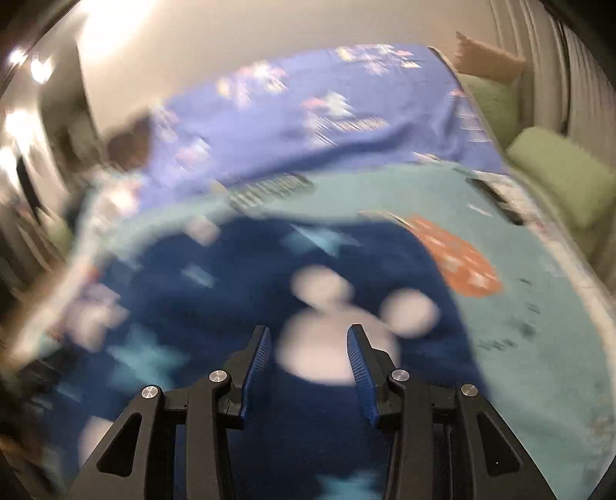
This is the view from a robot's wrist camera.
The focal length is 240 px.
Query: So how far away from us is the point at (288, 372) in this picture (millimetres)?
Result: approx. 112 mm
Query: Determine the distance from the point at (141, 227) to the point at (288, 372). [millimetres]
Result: approx. 584 mm
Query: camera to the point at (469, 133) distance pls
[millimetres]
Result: approx. 602 mm
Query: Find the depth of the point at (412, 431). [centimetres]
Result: approx. 5.0 cm
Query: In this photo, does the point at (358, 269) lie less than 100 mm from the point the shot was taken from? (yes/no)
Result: no
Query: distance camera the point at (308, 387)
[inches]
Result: approx. 4.1 in
